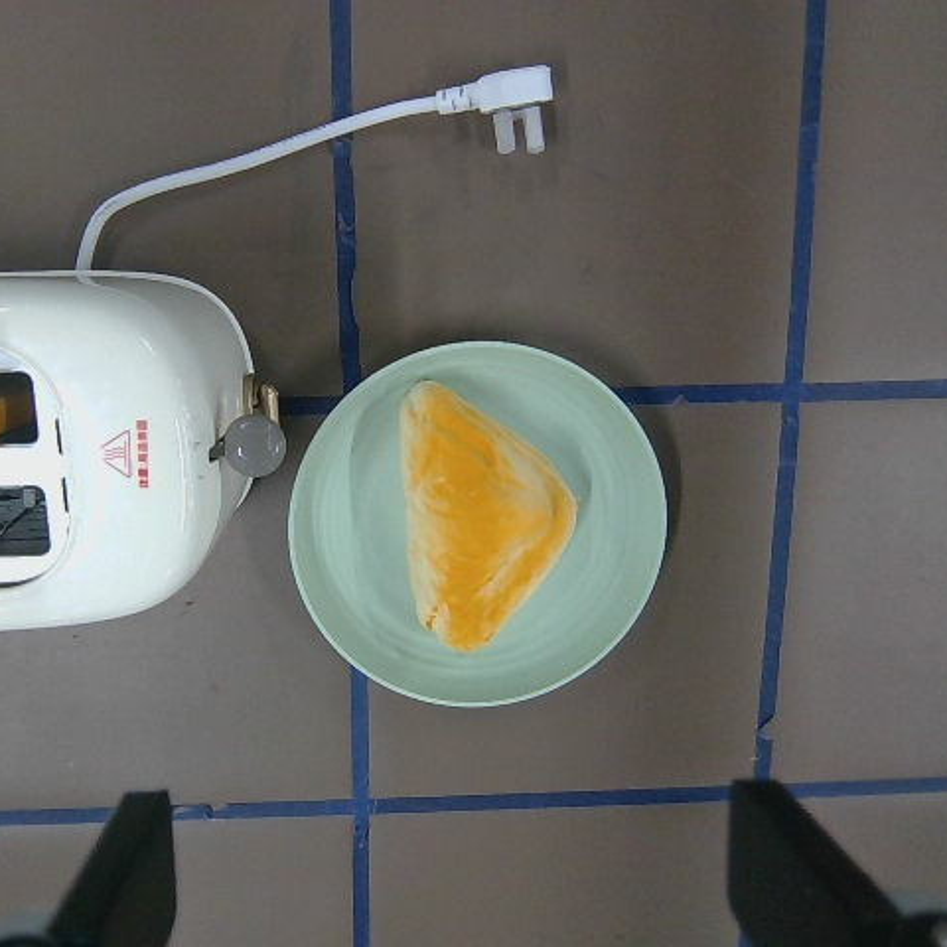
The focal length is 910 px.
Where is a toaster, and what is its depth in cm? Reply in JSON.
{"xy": [77, 517], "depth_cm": 33.4}
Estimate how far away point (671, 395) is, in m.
0.492
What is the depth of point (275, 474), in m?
0.496
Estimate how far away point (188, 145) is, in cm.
45.9
